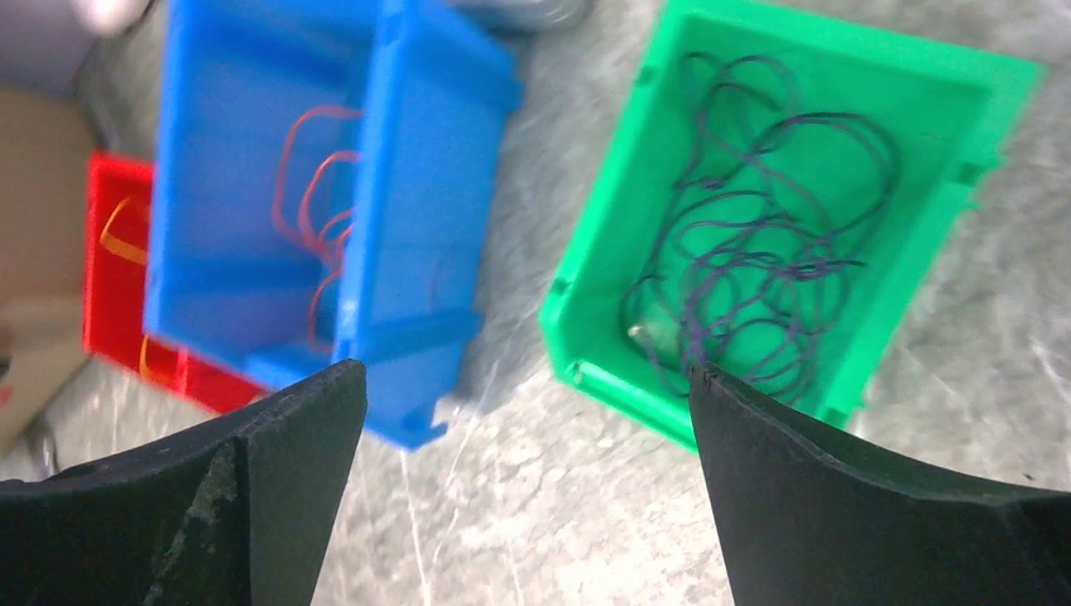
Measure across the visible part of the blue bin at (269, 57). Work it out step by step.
True size ≈ 17.7 cm
Edges: (154, 199), (486, 230)
Size in the image = √((486 − 154)² + (230 − 199)²) = 333 px
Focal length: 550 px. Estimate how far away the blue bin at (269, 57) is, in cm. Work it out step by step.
Distance from the camera = focal length × true size / size in the image = 550 × 17.7 / 333 = 29.2 cm
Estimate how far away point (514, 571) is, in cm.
34.4
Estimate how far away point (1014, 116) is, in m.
0.163
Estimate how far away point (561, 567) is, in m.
0.329
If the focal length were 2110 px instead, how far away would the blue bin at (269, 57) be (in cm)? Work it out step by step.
Distance from the camera = focal length × true size / size in the image = 2110 × 17.7 / 333 = 112.2 cm
